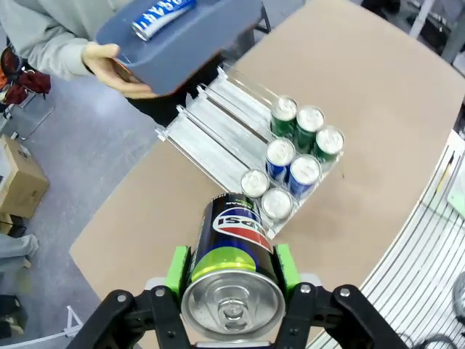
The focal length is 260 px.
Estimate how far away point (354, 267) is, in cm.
49.7
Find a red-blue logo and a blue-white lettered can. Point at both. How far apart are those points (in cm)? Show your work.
Red-blue logo: pixel (237, 222), depth: about 14.6 cm
Blue-white lettered can: pixel (281, 150), depth: about 44.4 cm
Gap in the image plane: about 10.6 cm
Depth gap = 44.4 - 14.6 = 29.8 cm
Total distance = sqrt(gap in the image plane^2 + depth gap^2) = sqrt(10.6^2 + 29.8^2) = 31.6 cm
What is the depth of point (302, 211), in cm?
55.0
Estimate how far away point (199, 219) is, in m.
0.583
